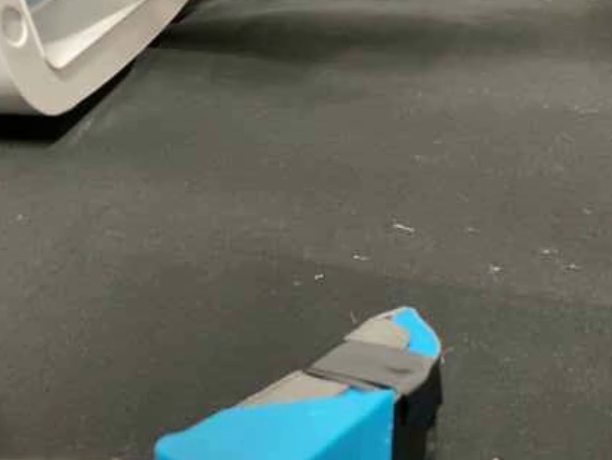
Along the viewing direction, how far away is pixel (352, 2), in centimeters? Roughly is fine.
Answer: roughly 51 cm
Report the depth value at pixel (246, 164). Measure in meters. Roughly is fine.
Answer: roughly 0.32 m
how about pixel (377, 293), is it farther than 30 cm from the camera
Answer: nope
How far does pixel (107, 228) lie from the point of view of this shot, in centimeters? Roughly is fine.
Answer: roughly 29 cm
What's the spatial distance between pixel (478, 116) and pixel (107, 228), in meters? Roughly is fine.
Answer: roughly 0.19 m
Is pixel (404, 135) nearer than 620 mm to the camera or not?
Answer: yep
